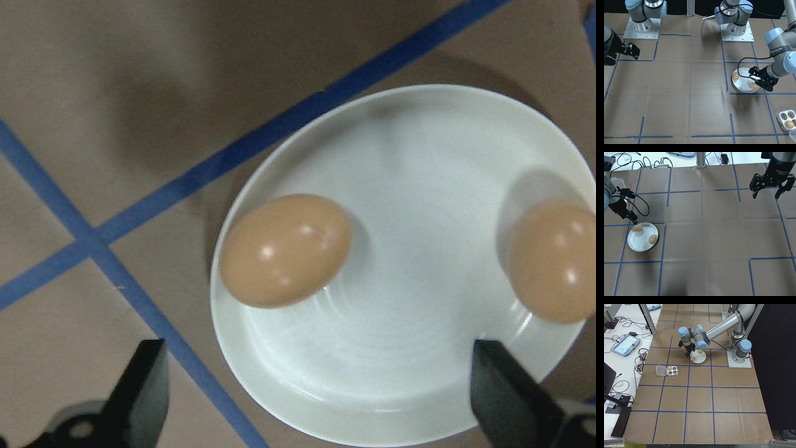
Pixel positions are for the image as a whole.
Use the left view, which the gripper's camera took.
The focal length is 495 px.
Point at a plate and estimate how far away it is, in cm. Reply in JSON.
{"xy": [414, 287], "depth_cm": 24.2}
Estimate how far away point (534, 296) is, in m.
0.22
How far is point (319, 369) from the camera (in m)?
0.25
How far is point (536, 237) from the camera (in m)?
0.21
